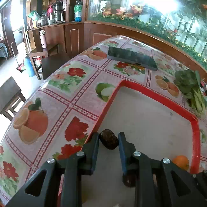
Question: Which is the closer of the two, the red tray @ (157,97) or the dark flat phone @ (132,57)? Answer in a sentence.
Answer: Depth-wise, of the red tray @ (157,97) and the dark flat phone @ (132,57), the nearer is the red tray.

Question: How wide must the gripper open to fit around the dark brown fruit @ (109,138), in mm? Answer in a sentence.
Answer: The width across the dark brown fruit @ (109,138) works out to 19 mm.

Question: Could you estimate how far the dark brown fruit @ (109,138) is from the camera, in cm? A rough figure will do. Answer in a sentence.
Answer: The dark brown fruit @ (109,138) sits 11 cm from the camera.

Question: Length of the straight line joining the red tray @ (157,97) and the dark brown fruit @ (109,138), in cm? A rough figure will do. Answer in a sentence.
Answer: The estimated distance from the dark brown fruit @ (109,138) to the red tray @ (157,97) is 12 cm.

